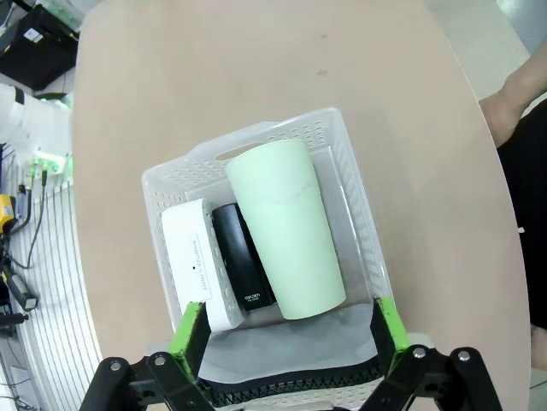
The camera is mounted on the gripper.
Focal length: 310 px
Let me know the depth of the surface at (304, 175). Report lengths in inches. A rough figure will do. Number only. 10
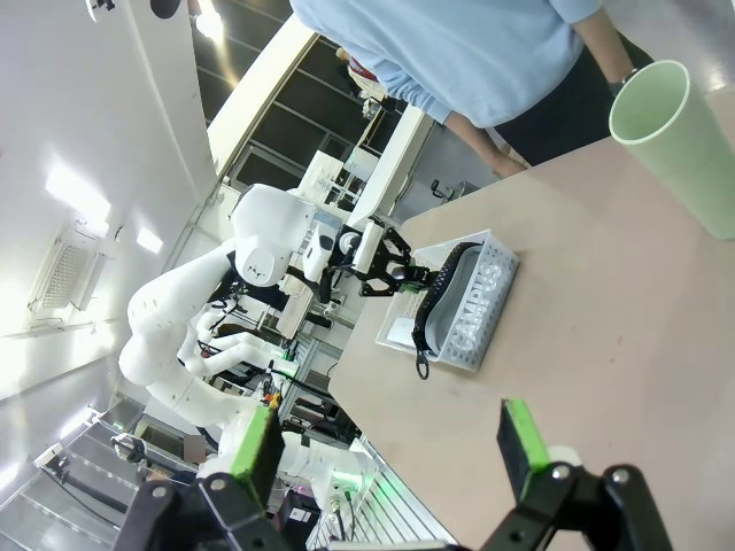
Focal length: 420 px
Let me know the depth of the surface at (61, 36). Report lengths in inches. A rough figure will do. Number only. 61
